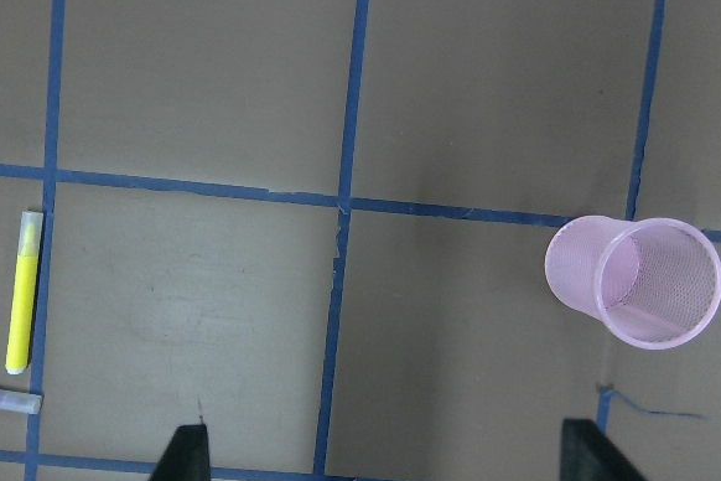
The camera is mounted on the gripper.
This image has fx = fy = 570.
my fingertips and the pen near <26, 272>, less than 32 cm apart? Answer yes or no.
no
